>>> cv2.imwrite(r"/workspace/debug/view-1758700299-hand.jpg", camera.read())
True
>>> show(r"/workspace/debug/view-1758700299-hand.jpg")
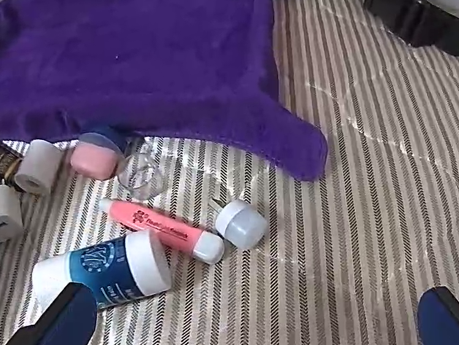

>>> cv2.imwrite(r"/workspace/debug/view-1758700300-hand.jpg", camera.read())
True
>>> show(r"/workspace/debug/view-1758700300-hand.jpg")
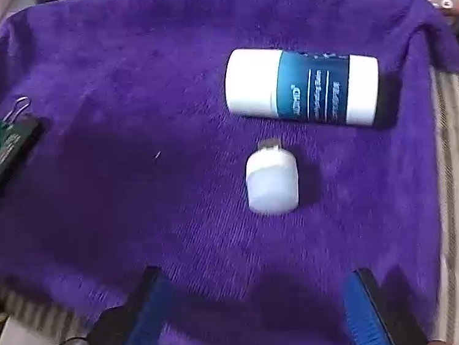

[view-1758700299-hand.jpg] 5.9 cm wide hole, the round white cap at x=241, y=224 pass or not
Yes.
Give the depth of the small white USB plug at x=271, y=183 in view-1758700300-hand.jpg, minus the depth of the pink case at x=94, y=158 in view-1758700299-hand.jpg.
-8.1 cm.
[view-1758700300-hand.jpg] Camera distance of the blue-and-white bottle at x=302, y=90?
17.5 cm.
